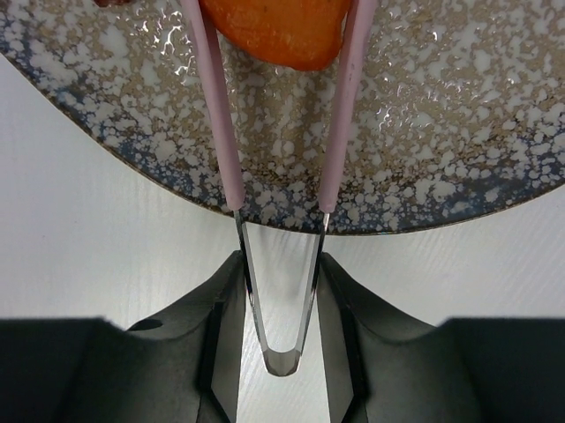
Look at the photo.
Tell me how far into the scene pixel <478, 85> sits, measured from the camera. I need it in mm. 125 millimeters.
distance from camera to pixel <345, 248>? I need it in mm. 168 millimeters.
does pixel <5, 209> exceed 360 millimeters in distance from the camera No.
